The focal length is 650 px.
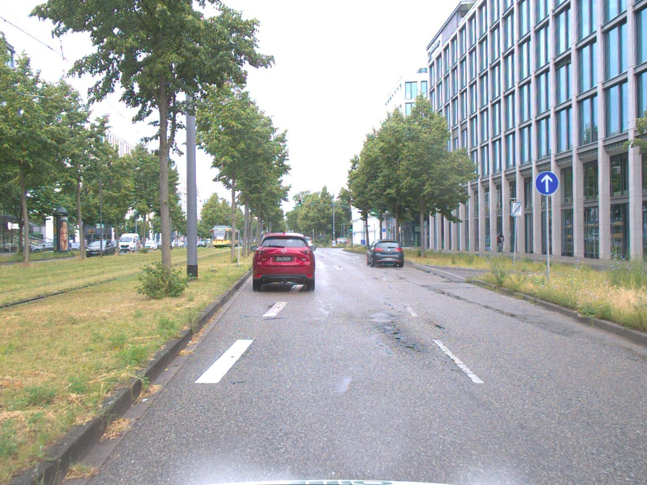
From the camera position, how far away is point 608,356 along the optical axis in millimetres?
8614

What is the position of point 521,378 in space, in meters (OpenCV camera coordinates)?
(2.15, 1.41, 7.17)

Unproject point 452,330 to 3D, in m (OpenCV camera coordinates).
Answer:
(2.15, 1.39, 10.93)

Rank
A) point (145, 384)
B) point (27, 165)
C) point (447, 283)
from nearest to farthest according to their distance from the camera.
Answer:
point (145, 384)
point (447, 283)
point (27, 165)

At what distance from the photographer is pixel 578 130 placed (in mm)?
46044

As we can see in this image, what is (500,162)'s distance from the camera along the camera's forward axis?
6313cm

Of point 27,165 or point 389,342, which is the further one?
point 27,165

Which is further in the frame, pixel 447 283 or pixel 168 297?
pixel 447 283

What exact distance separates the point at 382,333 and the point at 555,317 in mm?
4034

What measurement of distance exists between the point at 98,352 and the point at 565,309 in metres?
9.73

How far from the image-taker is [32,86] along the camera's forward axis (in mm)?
33587

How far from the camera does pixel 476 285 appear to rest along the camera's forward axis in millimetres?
21596

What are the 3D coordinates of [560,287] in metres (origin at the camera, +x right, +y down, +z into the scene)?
(5.42, 0.99, 15.09)

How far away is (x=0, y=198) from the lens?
180 feet

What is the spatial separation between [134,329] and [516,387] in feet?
17.9

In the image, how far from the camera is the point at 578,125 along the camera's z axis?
4604cm

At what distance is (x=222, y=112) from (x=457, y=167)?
16906mm

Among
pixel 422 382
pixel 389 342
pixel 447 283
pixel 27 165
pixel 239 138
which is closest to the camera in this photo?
pixel 422 382

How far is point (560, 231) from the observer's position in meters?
57.5

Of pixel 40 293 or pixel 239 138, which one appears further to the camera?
pixel 239 138

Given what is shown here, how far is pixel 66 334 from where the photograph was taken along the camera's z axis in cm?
936

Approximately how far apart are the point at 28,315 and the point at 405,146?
118 ft

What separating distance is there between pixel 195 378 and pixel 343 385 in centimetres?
159
